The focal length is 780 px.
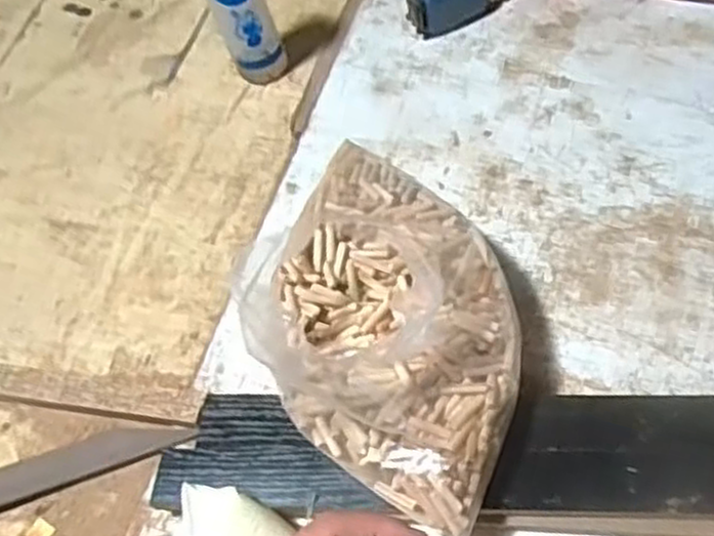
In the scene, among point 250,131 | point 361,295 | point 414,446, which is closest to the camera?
point 414,446

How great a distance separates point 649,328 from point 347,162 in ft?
1.126

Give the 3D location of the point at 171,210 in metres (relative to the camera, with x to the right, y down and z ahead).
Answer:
(-0.195, -0.058, 0.924)

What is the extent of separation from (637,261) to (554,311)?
103 mm

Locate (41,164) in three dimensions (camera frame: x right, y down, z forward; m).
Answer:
(-0.350, -0.111, 1.001)

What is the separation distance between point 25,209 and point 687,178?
73.6 cm

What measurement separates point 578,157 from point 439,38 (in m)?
0.242

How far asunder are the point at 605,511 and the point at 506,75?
0.534 metres

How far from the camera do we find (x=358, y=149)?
2.735ft

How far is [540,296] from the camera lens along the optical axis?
752 mm

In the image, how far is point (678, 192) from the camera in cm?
78.7

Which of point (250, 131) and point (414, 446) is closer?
point (414, 446)

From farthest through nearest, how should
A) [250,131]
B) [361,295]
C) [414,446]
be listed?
[250,131] → [361,295] → [414,446]

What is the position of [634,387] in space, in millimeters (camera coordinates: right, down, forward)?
(254, 108, 680)

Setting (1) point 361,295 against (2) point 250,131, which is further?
(2) point 250,131

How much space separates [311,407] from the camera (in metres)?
0.644

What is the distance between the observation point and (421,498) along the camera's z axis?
0.601 m

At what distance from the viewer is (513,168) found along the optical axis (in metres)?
0.853

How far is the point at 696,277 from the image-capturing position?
728 mm

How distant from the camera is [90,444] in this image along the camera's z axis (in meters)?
0.778

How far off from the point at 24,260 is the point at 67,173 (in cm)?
11.4

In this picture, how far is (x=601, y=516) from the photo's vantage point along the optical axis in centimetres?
60.2
